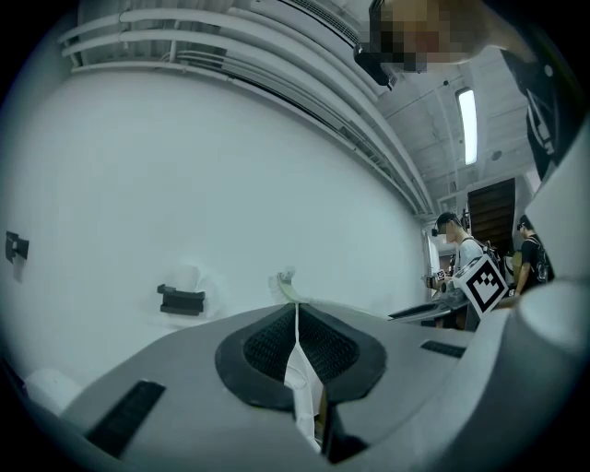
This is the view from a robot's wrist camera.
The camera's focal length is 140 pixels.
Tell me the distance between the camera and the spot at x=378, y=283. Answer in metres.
1.25 m

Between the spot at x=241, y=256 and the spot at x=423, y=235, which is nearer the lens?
the spot at x=241, y=256

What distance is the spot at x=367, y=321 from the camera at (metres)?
0.07 m

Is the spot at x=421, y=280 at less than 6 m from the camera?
yep

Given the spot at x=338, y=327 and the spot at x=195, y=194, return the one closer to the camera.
the spot at x=338, y=327

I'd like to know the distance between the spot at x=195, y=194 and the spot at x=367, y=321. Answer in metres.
0.76 m

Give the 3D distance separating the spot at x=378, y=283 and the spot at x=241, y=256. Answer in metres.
1.33 m

